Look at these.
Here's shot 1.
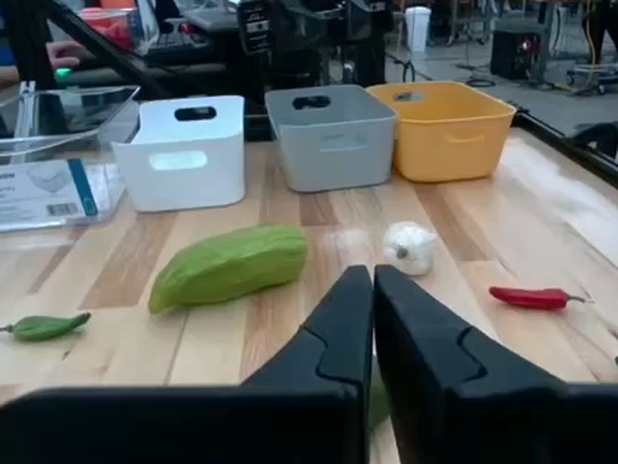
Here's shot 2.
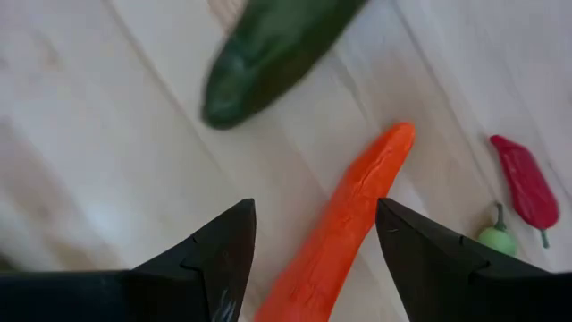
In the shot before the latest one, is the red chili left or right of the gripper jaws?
Right.
